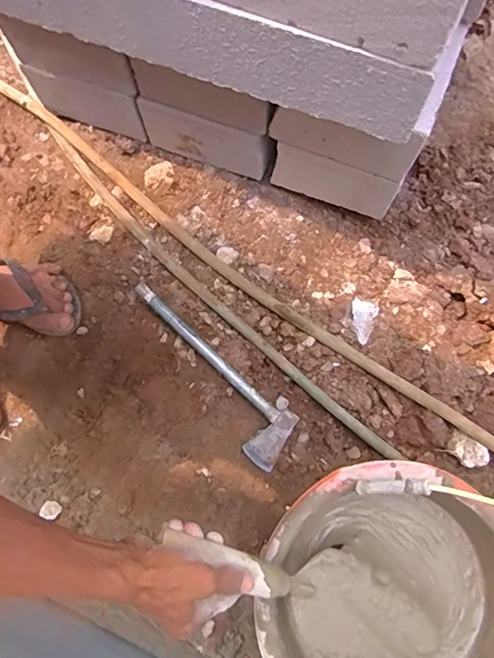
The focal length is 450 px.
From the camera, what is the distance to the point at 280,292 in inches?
28.59

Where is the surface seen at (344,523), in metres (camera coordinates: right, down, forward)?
(0.117, 0.233, 0.543)

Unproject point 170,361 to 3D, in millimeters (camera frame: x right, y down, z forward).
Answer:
(-123, 52, 726)

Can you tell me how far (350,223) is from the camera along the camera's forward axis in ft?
2.455

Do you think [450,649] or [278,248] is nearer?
[450,649]

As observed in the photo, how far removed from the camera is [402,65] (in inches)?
16.95

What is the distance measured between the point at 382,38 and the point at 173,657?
75.1 cm

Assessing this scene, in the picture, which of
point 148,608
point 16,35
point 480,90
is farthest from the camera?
point 480,90

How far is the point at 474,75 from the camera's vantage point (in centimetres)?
76.7

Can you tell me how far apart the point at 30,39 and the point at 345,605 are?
0.805m

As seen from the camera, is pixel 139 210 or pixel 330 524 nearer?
pixel 330 524

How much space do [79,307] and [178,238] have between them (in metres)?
0.199

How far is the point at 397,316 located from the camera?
717 millimetres

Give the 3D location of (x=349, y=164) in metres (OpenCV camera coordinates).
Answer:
(0.142, -0.228, 0.628)

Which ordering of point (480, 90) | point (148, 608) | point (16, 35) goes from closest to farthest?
point (148, 608)
point (16, 35)
point (480, 90)

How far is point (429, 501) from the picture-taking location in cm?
54.9

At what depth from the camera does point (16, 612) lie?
0.532 m

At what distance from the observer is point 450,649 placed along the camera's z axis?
0.507 meters

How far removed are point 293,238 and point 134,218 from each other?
262 millimetres

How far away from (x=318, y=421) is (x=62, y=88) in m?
0.656

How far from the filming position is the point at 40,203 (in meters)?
0.783

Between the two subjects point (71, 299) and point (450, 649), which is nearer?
point (450, 649)

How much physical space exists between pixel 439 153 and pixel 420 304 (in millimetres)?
263
